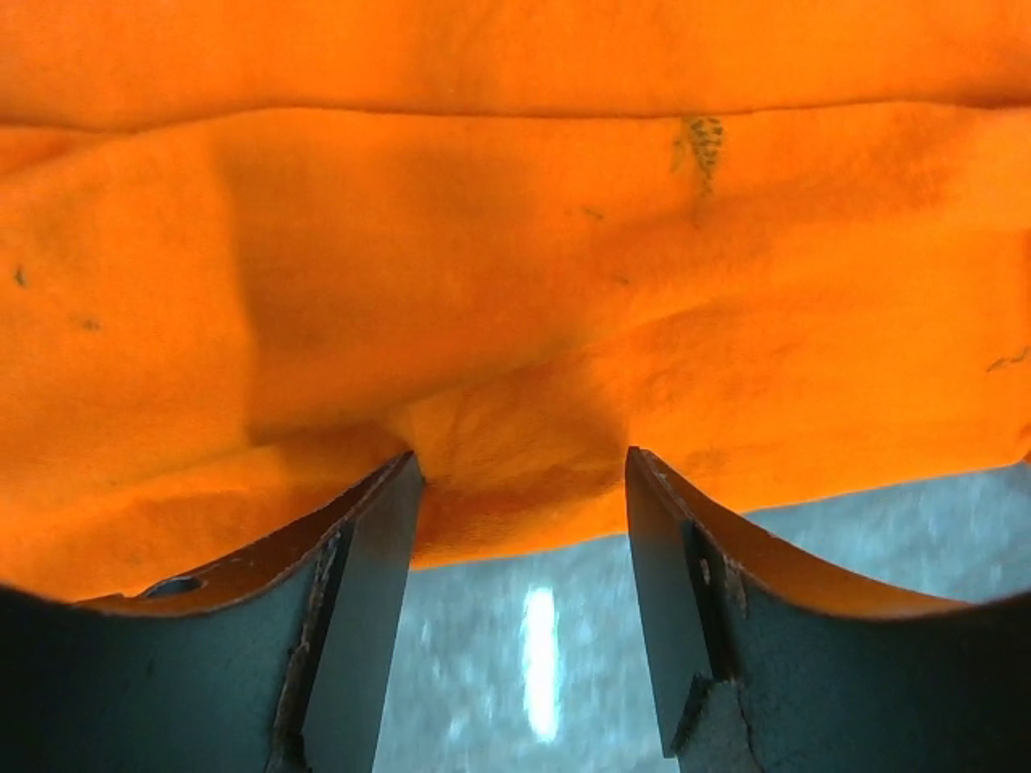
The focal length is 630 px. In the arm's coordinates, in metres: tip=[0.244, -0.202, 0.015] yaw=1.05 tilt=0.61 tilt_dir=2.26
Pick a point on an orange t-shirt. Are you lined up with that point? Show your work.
Orange t-shirt: pixel (516, 292)
Where the gripper would land if lowered vertically: (513, 458)
Gap right in the image ≈ 0.001 m
Gap up in the image ≈ 0.041 m
Image right, in the arm's axes = (cos(yaw), sin(yaw)) = (cos(1.05), sin(1.05)) = (0.498, 0.867)
Image up, in the arm's axes = (-sin(yaw), cos(yaw)) = (-0.867, 0.498)
Move = gap right × image right + gap up × image up = 0.001 × (0.498, 0.867) + 0.041 × (-0.867, 0.498) = (-0.035, 0.021) m
Goal = tip + move = (0.244, -0.202) + (-0.035, 0.021) = (0.209, -0.181) m
Length of the move = √((-0.035)² + 0.021²) = 0.041 m
Lined up (within 0.02 m)? 0.041 ≥ 0.02, so no
